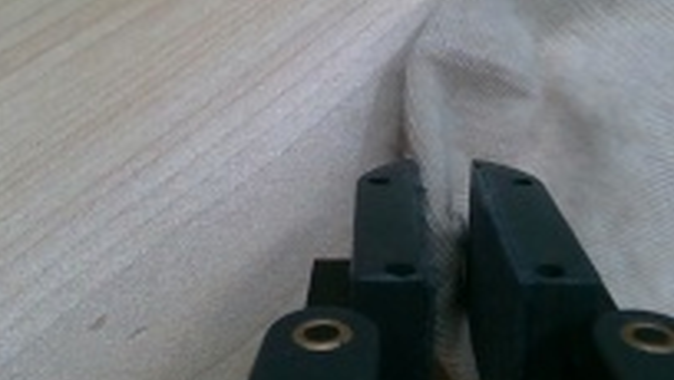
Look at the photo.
**Question:** At what distance from the camera does point (669, 61) appear?
**Answer:** About 0.117 m.

**Question:** Please report the distance between the lens and point (523, 54).
**Answer:** About 0.113 m.

**Question:** Has point (322, 28) got more than 0.23 m of space between it and the camera? Reply YES or NO.
**Answer:** NO.

**Question:** I need the actual distance from point (332, 285) to point (332, 41), not the on-screen one.
**Answer:** About 0.067 m.

